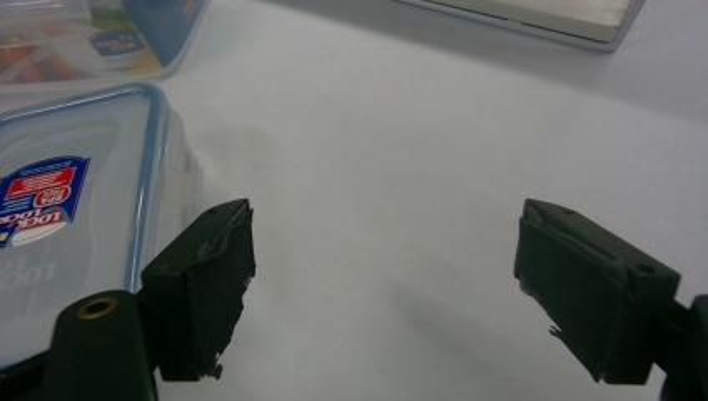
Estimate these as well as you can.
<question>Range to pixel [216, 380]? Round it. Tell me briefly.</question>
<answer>Pixel [216, 380] has a depth from the camera of 14 cm.</answer>
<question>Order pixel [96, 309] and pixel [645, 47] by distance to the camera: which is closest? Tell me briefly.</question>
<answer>Between pixel [96, 309] and pixel [645, 47], the one that comes first in depth is pixel [96, 309].</answer>
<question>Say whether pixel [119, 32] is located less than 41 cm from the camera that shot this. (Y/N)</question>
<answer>Y</answer>
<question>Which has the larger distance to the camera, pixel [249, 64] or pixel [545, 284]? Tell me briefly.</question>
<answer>Of the two, pixel [249, 64] and pixel [545, 284], the farther is pixel [249, 64].</answer>
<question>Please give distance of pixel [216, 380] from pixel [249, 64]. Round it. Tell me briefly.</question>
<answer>Pixel [216, 380] and pixel [249, 64] are 20 cm apart.</answer>
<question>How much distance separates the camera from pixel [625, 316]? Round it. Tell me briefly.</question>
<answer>Pixel [625, 316] has a depth from the camera of 6 cm.</answer>
